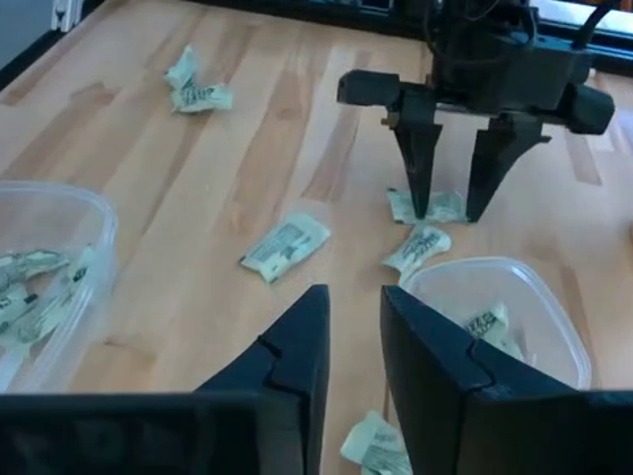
[request] If I'm looking through this camera, how far away is point (631,53) in cm? A rough figure will do. Return JSON.
[reply] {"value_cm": 49}
[request] If I'm looking through this camera, how far away is point (492,367) in cm? A rough figure will do. Return JSON.
[reply] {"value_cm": 6}
[request] If I'm looking through this camera, how far away is point (81,194) in cm? A rough figure will do. Return JSON.
[reply] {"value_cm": 27}
[request] If I'm looking through this camera, how far away is point (346,339) in cm? A rough figure will do. Return JSON.
[reply] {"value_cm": 26}
